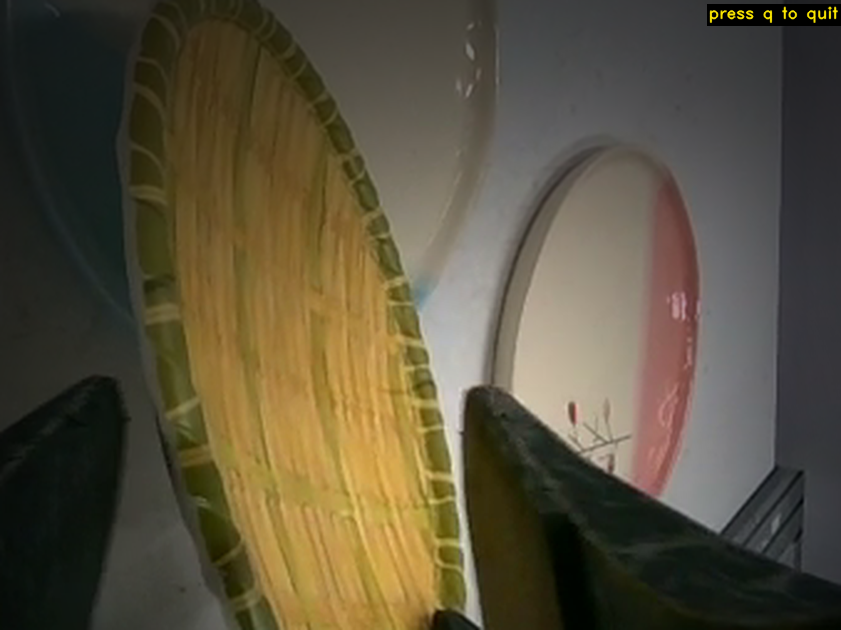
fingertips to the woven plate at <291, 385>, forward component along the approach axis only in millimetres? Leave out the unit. 28
